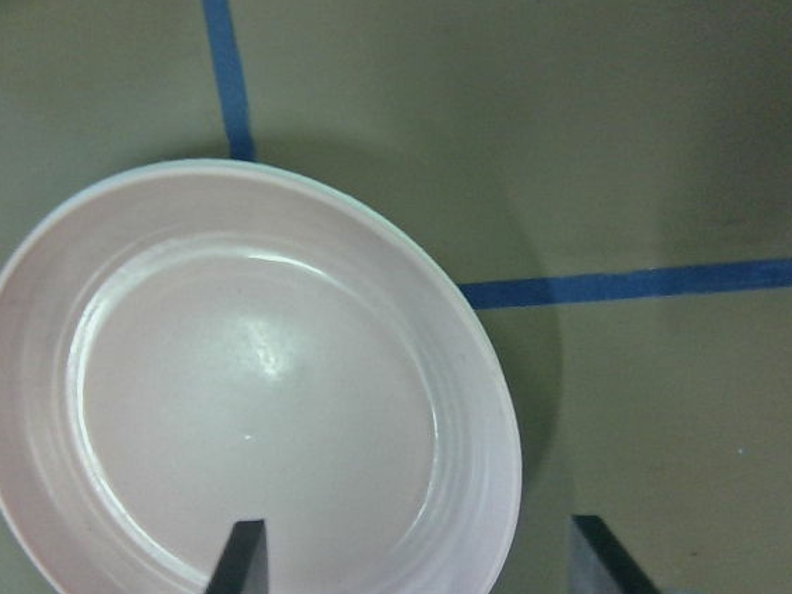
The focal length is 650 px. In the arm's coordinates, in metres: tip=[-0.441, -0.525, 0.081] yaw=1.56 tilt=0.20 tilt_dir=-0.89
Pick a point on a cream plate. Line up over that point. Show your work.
Cream plate: pixel (215, 346)
Spot straight below the gripper: (433, 418)
Gap right in the image ≈ -0.083 m
Gap up in the image ≈ 0.025 m
Image right, in the arm's axes = (cos(yaw), sin(yaw)) = (cos(1.56), sin(1.56)) = (0.011, 1.000)
Image up, in the arm's axes = (-sin(yaw), cos(yaw)) = (-1.000, 0.011)
Move = gap right * image right + gap up * image up = -0.083 * (0.011, 1.000) + 0.025 * (-1.000, 0.011) = (-0.026, -0.083) m
New position = tip + move = (-0.441, -0.525) + (-0.026, -0.083) = (-0.467, -0.608) m
Length of the move = sqrt((-0.026)^2 + (-0.083)^2) = 0.087 m
Already lined up (within 0.02 m)? 0.087 >= 0.02, so no
